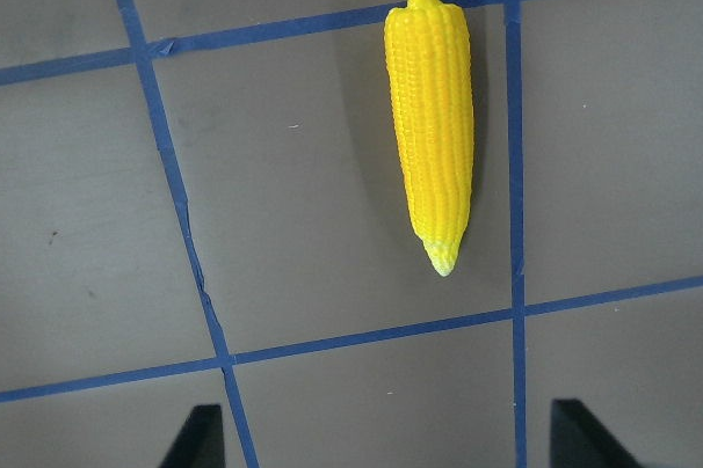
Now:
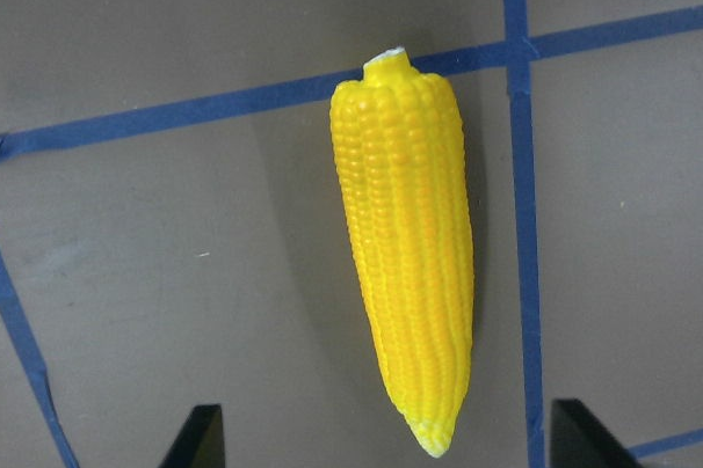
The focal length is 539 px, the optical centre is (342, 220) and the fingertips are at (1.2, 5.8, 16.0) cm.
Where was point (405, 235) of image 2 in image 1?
[429, 105]
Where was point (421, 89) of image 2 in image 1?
[443, 11]
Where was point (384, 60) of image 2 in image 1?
out of view
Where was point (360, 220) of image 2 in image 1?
[400, 97]
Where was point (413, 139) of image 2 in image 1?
[436, 42]
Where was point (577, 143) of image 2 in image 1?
[552, 59]
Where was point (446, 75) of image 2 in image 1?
[461, 6]
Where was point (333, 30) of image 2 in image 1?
out of view
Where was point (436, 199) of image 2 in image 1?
[450, 83]
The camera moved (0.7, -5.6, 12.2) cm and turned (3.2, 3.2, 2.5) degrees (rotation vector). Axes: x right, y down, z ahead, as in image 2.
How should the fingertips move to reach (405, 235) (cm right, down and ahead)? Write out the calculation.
Match in image 1: (429, 105)
Lens distortion: small
Without the rotation = (429, 105) rotated by (-3.2, -3.2, -2.5) degrees = (393, 134)
Shift in y = 134 - 235 = -101 px
Pixels from centre = 134 - 220 = -86 px
Depth = (focal length × move down - pixels from centre × move ahead) / shift = (539 × (-5.6) - (-86) × 12.2) / (-101) = (-3018.4 - (-1049.2)) / (-101) = -1969.2 / (-101) = 19.5 cm
Right of the camera = (x - centre x) × depth / focal length = (405 - 342) × 19.5 / 539 = 2.3 cm
Down from the camera = (y - centre y) × depth / focal length = (235 - 220) × 19.5 / 539 = 0.5 cm
From the fingertips = (right, down, depth) - fingertips = (2.3, 0.5, 19.5) - (1.2, 5.8, 16.0) = (1.1, -5.3, 3.5) cm
Between the fingers? no
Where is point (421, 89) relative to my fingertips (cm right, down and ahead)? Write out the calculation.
Match in image 1: (443, 11)
Lens distortion: small
Without the rotation = (443, 11) rotated by (-3.2, -3.2, -2.5) degrees = (402, 43)
Shift in y = 43 - 89 = -46 px
Pixels from centre = 43 - 220 = -177 px
Depth = (focal length × move down - pixels from centre × move ahead) / shift = (539 × (-5.6) - (-177) × 12.2) / (-46) = (-3018.4 - (-2159.4)) / (-46) = -859 / (-46) = 18.7 cm
Right of the camera = (x - centre x) × depth / focal length = (421 - 342) × 18.7 / 539 = 2.7 cm
Down from the camera = (y - centre y) × depth / focal length = (89 - 220) × 18.7 / 539 = -4.5 cm
From the fingertips = (right, down, depth) - fingertips = (2.7, -4.5, 18.7) - (1.2, 5.8, 16.0) = (1.5, -10.3, 2.7) cm
Between the fingers? no
